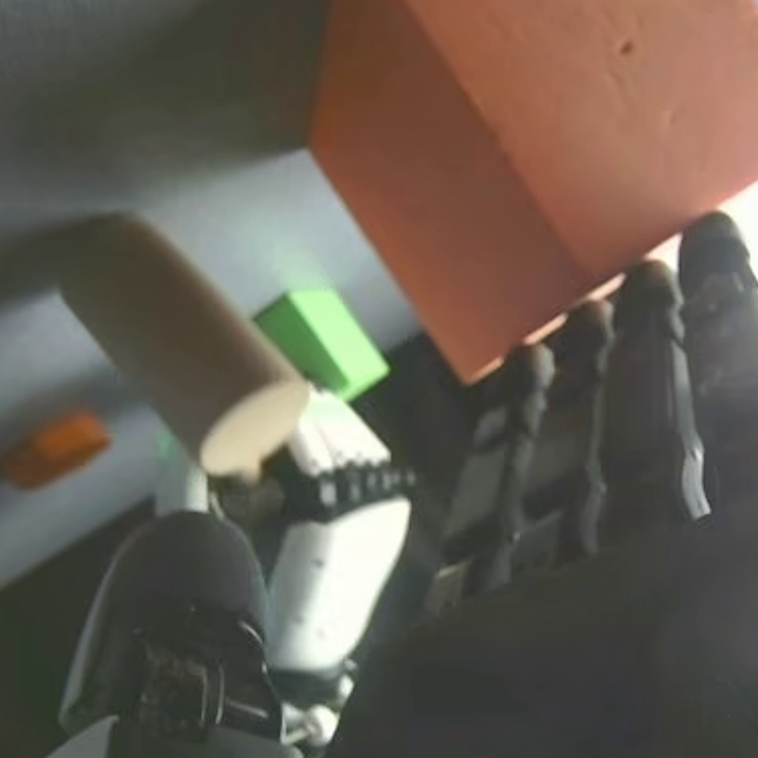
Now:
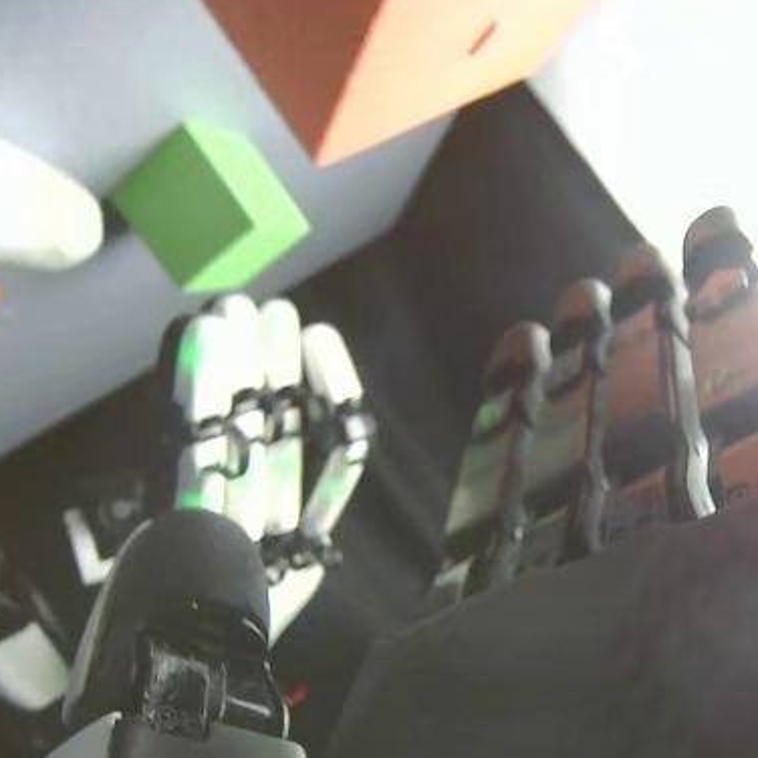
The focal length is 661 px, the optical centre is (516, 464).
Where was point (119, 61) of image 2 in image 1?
[248, 261]
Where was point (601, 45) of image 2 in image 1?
hidden
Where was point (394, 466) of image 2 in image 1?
[430, 546]
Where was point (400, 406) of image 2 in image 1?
[437, 487]
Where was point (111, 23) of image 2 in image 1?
[250, 238]
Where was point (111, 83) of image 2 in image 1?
[238, 276]
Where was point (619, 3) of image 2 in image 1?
hidden
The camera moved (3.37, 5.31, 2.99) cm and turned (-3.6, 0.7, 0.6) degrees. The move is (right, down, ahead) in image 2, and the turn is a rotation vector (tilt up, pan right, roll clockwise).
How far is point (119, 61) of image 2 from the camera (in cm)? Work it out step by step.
Same point in image 1: (248, 261)
Lens distortion: small
Corrected for the turn = (248, 261) rotated by (3.6, -0.7, -0.6) degrees = (230, 216)
Shift in y = 216 - 61 = 155 px
Pixels from centre = 216 - 464 = -248 px
Depth = (focal length * move down - pixels from centre * move ahead) / shift = (661 * 5.31 - (-248) * 2.99) / 155 = (3509.91 - (-741.52)) / 155 = 4251.43 / 155 = 27.4 cm
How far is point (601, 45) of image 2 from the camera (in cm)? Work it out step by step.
Same point in image 1: hidden, so can't triangulate
Estimated depth ≈ 57.0 cm
